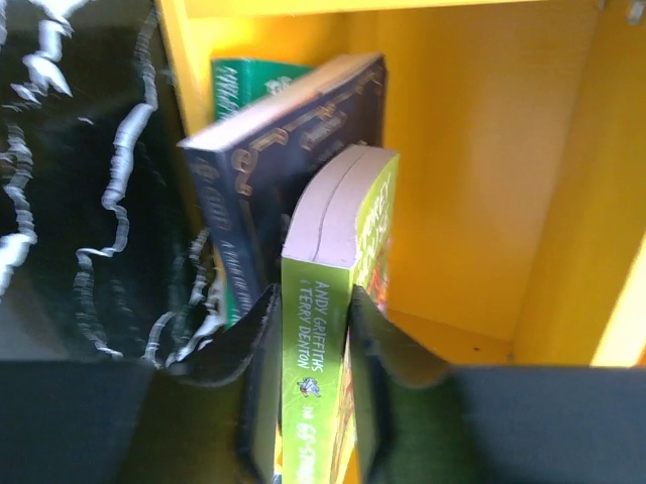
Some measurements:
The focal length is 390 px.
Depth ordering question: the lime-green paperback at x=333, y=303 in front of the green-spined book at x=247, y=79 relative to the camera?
Yes.

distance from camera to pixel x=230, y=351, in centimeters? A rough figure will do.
~9 centimeters.

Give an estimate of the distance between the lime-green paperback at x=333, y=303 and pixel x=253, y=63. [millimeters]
~109 millimeters.

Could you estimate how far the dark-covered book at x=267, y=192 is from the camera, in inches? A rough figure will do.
~6 inches.

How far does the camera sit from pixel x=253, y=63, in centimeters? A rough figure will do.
~17 centimeters.

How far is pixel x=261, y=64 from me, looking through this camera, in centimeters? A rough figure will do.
~17 centimeters.

